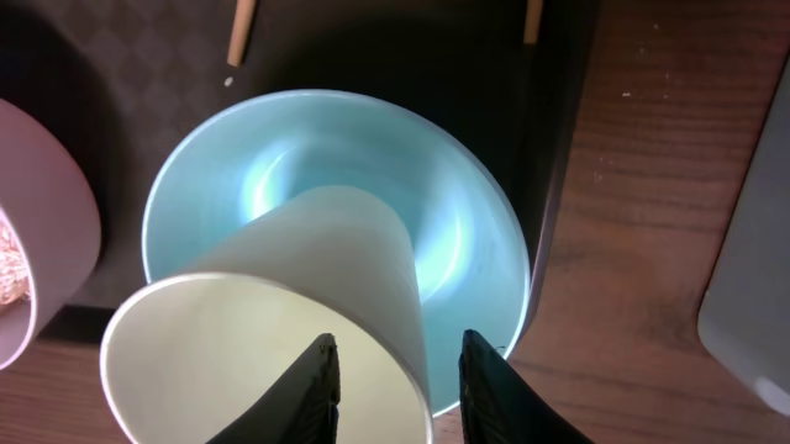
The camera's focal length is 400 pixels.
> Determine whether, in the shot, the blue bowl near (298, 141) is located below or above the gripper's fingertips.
above
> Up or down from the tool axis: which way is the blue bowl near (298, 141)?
up
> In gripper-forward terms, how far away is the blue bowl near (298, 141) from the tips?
71 mm
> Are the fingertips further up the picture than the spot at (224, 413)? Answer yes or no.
yes
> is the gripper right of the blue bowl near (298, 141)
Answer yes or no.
yes
